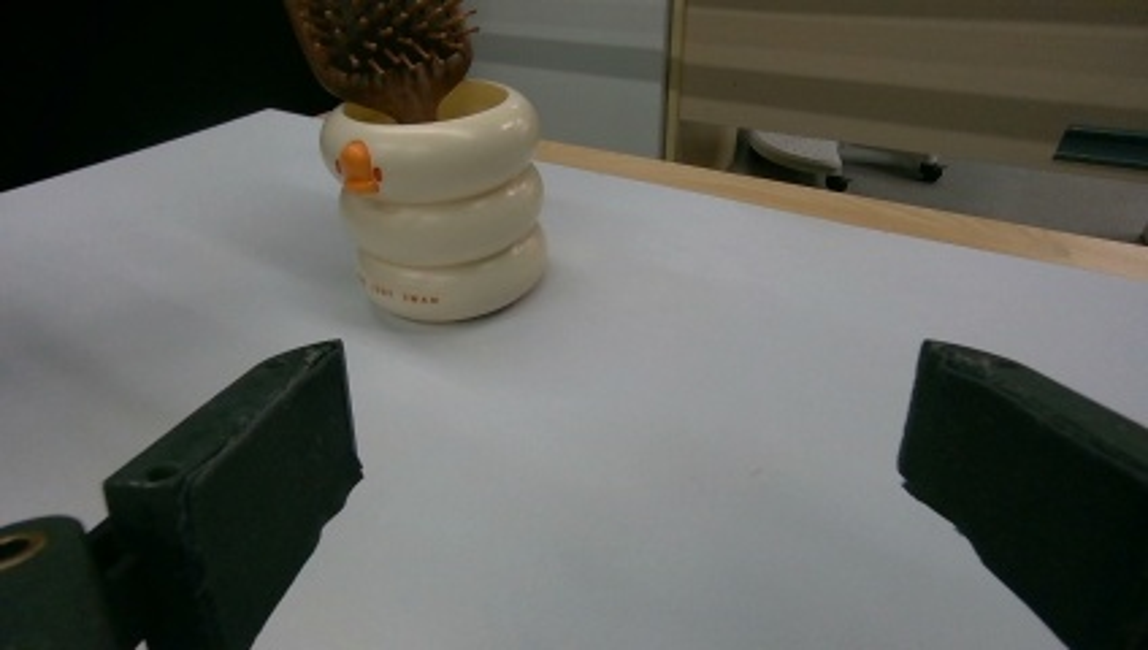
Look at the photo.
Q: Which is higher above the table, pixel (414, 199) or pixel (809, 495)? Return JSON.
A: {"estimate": "pixel (414, 199)"}
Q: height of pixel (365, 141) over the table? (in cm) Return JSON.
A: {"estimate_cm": 9.5}
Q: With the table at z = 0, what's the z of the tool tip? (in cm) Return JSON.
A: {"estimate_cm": 10.4}
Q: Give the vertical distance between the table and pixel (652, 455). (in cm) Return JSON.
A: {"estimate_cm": 0.0}
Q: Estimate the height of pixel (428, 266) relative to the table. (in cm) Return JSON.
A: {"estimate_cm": 3.4}
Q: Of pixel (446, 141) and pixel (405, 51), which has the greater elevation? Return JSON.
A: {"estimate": "pixel (405, 51)"}
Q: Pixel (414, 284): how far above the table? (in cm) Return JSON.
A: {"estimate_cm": 2.7}
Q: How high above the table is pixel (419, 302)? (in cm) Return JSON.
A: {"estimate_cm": 1.8}
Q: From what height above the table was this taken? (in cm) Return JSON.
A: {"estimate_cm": 17.6}
